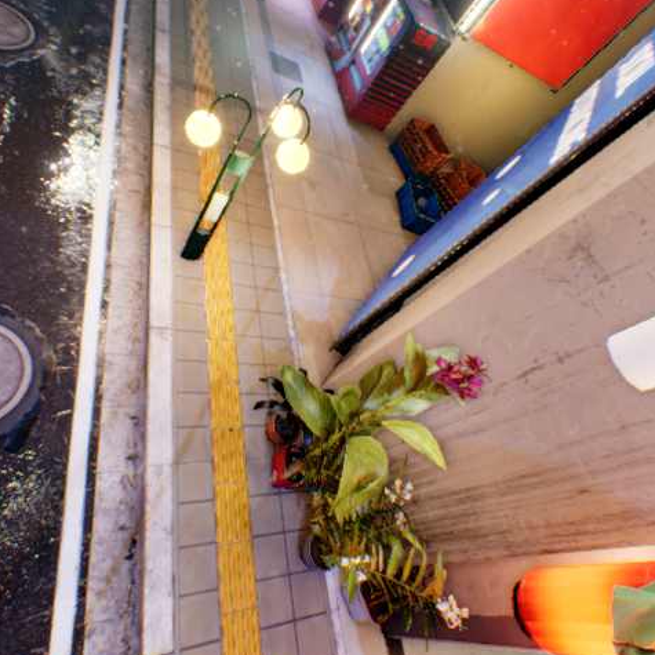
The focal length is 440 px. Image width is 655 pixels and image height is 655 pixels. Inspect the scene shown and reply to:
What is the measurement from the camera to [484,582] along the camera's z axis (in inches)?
139

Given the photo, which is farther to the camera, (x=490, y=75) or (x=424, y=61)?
(x=490, y=75)

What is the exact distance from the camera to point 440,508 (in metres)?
3.58

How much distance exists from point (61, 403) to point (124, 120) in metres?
4.06

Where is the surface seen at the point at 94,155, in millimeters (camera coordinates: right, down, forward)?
(-2974, -2201, 5334)

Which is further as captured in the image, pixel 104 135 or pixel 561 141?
pixel 104 135

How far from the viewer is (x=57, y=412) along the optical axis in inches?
154

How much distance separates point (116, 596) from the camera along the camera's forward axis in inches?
141

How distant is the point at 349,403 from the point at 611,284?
1.91 meters

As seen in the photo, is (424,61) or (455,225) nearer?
(455,225)

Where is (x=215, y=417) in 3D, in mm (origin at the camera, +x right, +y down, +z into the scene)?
(-1136, 891, 4460)

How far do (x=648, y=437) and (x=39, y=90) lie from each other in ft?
23.4

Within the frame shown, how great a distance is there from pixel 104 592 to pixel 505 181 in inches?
204

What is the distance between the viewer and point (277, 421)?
4.55 metres

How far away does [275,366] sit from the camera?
5.12 m

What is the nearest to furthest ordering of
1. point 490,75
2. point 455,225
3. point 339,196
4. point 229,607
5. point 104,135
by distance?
1. point 229,607
2. point 455,225
3. point 104,135
4. point 339,196
5. point 490,75

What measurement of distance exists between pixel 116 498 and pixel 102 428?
2.08 feet

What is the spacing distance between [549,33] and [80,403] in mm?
9265

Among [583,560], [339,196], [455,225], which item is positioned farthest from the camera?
[339,196]

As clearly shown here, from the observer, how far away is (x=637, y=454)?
2.50 m

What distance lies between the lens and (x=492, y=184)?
511cm

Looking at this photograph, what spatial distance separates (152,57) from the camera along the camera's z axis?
671cm

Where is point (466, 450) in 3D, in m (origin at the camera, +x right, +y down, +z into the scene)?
(1.03, 0.90, 3.41)
